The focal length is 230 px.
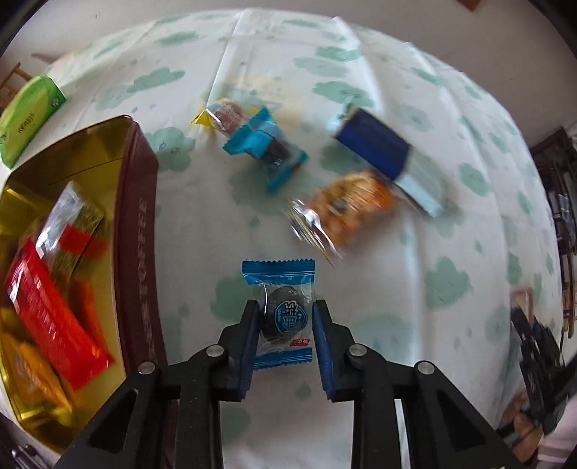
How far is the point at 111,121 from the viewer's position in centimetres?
10.6

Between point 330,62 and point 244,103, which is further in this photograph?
point 330,62

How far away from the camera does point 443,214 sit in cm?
18.3

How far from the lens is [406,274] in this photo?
159mm

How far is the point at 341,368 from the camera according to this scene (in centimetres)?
6.7

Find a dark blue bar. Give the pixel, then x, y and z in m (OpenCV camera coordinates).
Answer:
(378, 152), at (0.067, -0.063, 0.158)

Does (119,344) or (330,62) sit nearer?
(119,344)

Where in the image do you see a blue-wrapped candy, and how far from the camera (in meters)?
(281,313), 0.108 meters

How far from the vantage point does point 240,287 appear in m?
0.139

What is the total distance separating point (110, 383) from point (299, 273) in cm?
16.1

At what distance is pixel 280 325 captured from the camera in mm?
107

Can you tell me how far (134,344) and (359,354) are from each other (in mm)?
103

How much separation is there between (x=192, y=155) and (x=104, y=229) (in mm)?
90

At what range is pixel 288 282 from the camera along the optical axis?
0.115 meters

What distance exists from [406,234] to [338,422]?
0.504 feet

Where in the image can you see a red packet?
(52,316)

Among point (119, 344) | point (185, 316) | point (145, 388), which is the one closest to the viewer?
point (145, 388)

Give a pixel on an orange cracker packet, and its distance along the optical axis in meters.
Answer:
(347, 207), 0.144 meters

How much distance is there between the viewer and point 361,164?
0.590 feet

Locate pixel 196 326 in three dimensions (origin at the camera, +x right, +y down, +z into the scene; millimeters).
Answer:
(-58, 57, 128)

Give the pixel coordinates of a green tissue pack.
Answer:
(26, 114)

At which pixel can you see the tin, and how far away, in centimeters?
(138, 203), 11.6 centimeters

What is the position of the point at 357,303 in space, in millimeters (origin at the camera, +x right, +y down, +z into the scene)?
(47, 47, 148)
